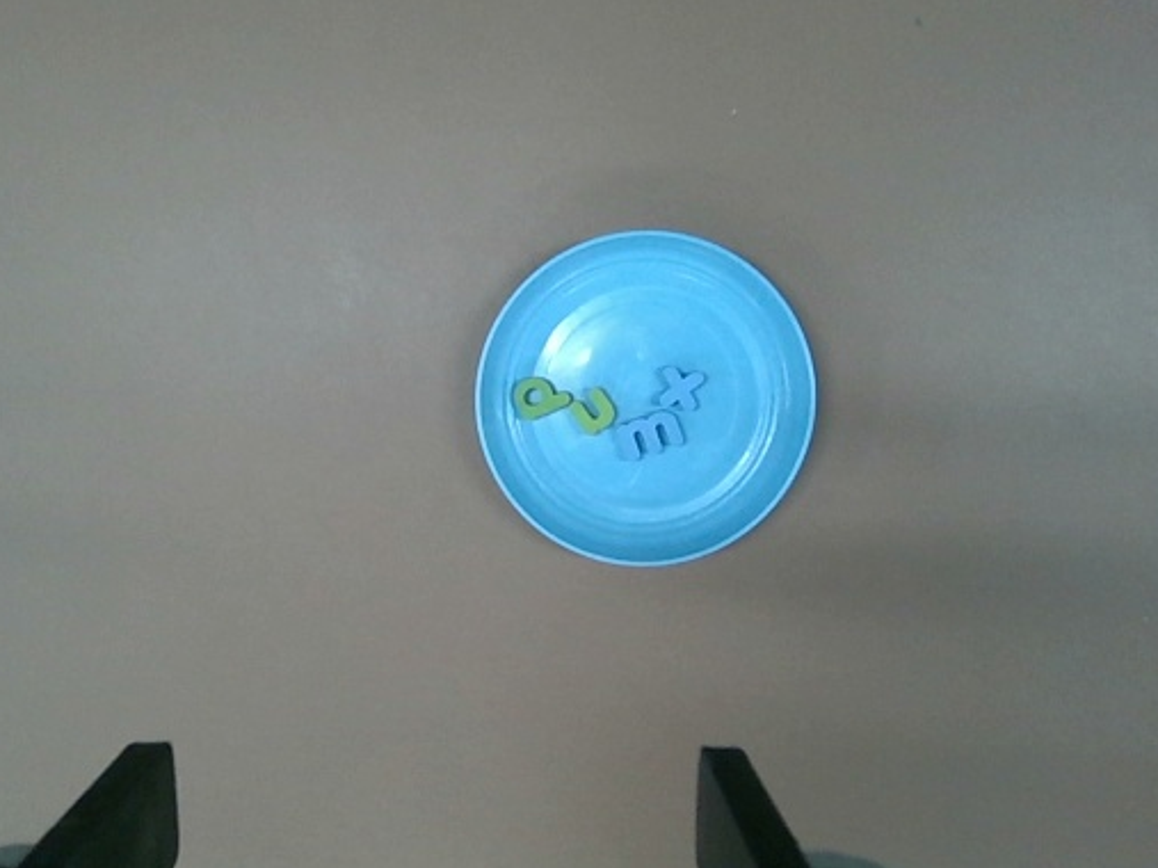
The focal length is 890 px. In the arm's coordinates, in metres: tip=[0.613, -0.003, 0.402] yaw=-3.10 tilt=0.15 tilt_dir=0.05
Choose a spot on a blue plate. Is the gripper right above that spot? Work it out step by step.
Blue plate: at (645, 394)
Spot straight below the gripper: (570, 504)
Error right in the picture ≈ 0.046 m
Error up in the picture ≈ 0.068 m
Picture right, in the arm's axes = (cos(yaw), sin(yaw)) = (cos(-3.10), sin(-3.10)) = (-0.999, -0.042)
Picture up, in the arm's axes = (-sin(yaw), cos(yaw)) = (0.042, -0.999)
Move = error right × picture right + error up × picture up = 0.046 × (-0.999, -0.042) + 0.068 × (0.042, -0.999) = (-0.043, -0.070) m
Goal = tip + move = (0.613, -0.003) + (-0.043, -0.070) = (0.570, -0.073) m
Length of the move = √((-0.043)² + (-0.070)²) = 0.082 m
Lined up (within 0.02 m)? 0.082 ≥ 0.02, so no
